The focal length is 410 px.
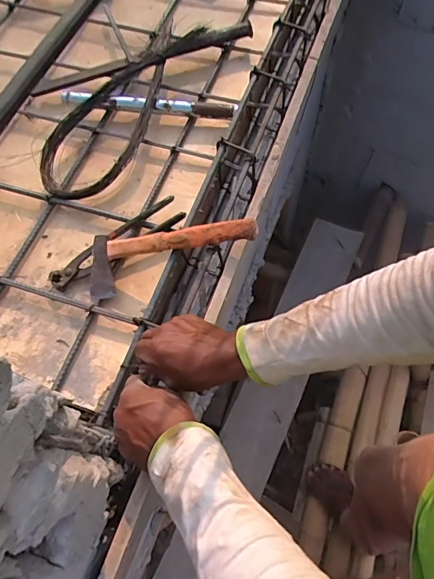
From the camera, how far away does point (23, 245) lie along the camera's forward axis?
26.39 inches

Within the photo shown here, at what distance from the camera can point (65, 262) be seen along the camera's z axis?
65.9 cm

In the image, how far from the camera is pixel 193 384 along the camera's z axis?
0.44 meters

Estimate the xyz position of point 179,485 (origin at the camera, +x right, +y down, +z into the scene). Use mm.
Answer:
(-32, 170, 355)

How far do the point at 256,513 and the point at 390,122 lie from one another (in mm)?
1417

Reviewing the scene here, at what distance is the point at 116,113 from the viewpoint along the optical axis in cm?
77.7

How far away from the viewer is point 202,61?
2.734 ft

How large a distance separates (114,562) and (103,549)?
0.07 m

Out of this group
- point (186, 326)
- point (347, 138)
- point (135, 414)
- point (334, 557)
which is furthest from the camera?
point (347, 138)

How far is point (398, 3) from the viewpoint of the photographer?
108.9cm

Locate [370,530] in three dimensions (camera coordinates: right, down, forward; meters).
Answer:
(0.342, 0.536, 0.915)

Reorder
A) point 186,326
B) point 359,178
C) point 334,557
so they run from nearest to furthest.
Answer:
point 186,326
point 334,557
point 359,178

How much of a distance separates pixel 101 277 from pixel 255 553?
428mm

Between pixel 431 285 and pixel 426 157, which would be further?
pixel 426 157

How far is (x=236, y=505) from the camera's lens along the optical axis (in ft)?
1.07

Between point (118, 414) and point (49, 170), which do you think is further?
point (49, 170)

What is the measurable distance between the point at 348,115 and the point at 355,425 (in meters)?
1.02

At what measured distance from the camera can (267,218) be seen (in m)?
1.14

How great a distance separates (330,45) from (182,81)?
23.28 inches

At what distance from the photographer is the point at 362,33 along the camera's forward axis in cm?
116.0

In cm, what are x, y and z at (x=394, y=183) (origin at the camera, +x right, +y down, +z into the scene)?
(67.6, -40.2, 157.7)

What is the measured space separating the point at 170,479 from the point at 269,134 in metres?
0.67
